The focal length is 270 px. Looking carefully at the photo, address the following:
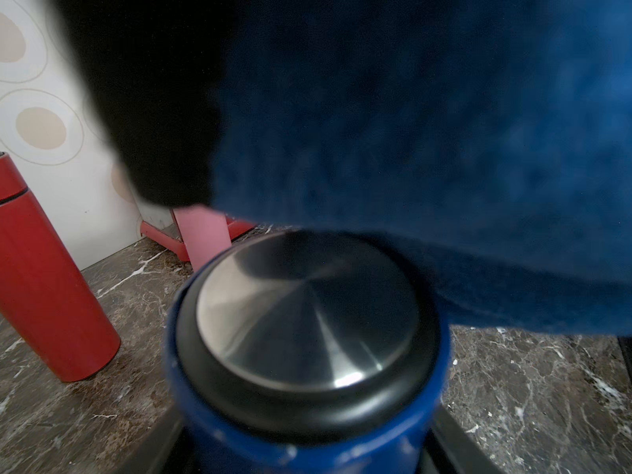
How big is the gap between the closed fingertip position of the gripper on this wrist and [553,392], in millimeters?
300

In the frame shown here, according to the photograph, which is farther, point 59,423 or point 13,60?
point 13,60

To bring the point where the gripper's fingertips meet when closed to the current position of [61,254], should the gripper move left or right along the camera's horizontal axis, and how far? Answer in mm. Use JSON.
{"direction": "left", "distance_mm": 246}

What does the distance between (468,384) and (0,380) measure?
1.683 ft

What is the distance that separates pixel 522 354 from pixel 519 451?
10.1cm

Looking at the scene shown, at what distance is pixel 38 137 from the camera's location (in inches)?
15.62

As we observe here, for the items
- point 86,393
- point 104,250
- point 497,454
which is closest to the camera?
point 497,454

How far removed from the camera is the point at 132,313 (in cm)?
36.2

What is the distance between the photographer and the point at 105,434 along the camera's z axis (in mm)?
241

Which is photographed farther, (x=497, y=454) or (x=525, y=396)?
(x=525, y=396)

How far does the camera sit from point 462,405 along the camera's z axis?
0.842 feet

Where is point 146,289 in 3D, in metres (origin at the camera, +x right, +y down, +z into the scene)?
(-0.263, 0.076, 0.401)

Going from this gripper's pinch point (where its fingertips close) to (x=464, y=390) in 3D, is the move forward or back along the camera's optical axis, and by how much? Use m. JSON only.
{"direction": "forward", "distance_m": 0.173}

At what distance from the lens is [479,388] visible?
0.269 meters

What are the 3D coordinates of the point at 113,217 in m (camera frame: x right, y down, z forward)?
(-0.406, -0.036, 0.512)

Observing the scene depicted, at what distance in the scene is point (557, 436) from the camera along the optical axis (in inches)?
9.29

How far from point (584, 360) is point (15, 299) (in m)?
0.559

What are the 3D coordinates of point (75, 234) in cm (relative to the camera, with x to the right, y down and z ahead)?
(-44.0, -0.4, 46.6)

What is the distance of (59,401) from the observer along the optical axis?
0.875 ft

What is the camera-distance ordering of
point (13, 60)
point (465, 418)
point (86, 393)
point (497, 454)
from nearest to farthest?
1. point (497, 454)
2. point (465, 418)
3. point (86, 393)
4. point (13, 60)

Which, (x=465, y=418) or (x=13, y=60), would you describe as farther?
(x=13, y=60)

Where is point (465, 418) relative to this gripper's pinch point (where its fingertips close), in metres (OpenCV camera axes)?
(0.139, 0.105, 0.152)

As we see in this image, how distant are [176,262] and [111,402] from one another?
0.227 m

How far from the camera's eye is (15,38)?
35.4 cm

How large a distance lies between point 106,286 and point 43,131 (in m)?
0.252

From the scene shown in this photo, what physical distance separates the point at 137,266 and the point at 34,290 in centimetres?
22.6

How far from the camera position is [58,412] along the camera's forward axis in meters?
0.258
